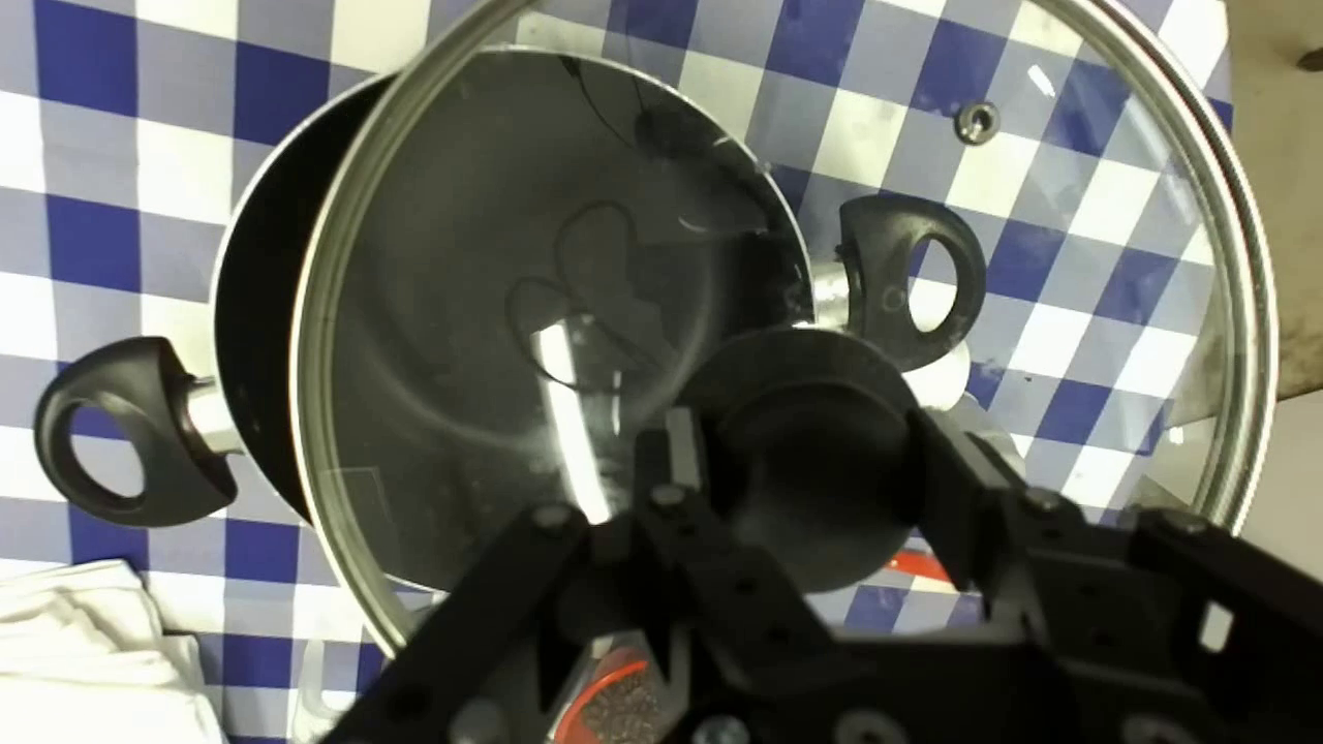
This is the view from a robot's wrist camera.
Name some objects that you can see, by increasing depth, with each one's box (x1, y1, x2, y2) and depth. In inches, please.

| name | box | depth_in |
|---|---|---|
| black cooking pot | [35, 51, 986, 589] | 7.8 |
| blue checkered tablecloth | [0, 0, 1231, 743] | 13.6 |
| white napkin | [0, 561, 225, 744] | 16.7 |

